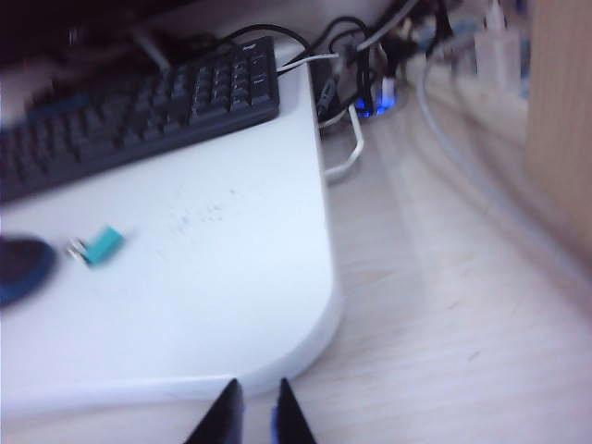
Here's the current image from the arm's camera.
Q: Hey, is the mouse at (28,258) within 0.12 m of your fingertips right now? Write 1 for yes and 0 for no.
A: 0
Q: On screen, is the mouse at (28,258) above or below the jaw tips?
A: above
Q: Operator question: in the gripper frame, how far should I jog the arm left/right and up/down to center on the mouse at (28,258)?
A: left: 0.172 m; down: 0.083 m
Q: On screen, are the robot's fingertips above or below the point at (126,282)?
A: below
